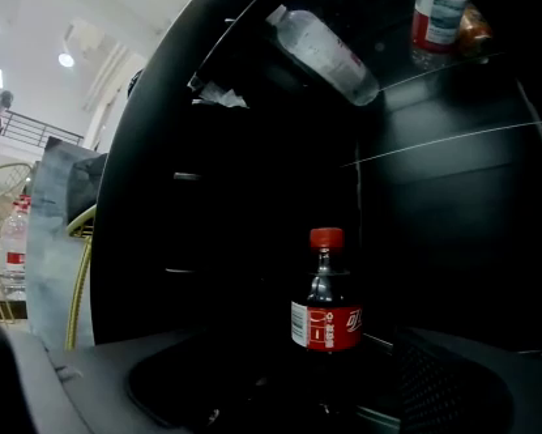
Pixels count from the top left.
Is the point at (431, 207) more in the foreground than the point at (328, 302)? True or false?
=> False
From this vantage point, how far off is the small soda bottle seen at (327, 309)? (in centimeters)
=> Approx. 12.3 centimetres
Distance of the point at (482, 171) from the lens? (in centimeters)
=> Approx. 15.7 centimetres
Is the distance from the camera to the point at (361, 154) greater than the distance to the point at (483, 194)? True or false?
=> True
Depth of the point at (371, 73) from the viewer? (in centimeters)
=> Approx. 26.0 centimetres
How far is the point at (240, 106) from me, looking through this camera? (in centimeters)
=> Approx. 17.8 centimetres
